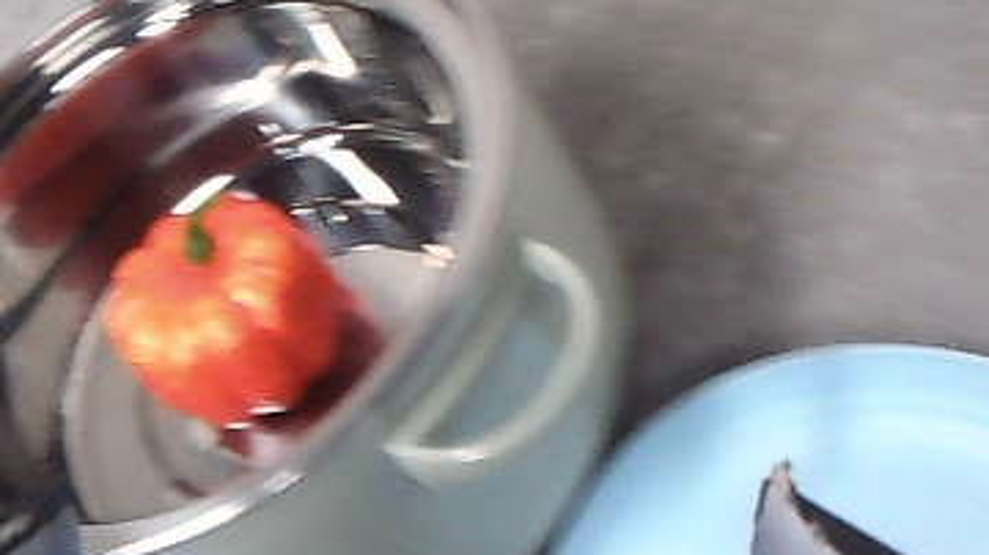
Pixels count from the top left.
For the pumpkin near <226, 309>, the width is 80 mm.
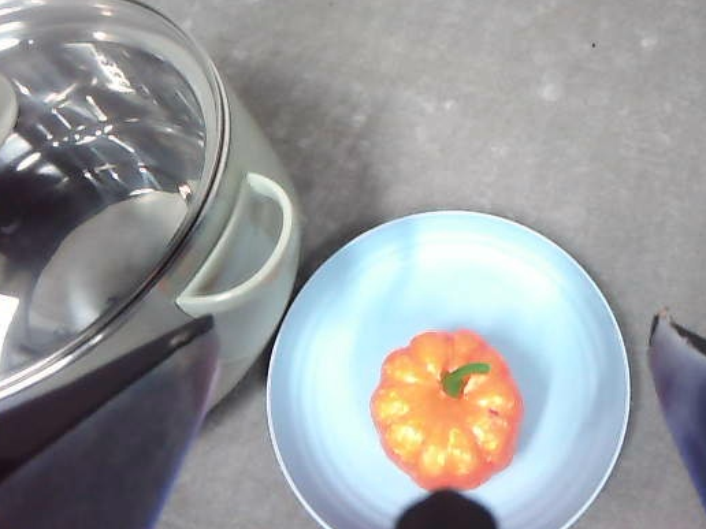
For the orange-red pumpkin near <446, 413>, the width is 71 mm.
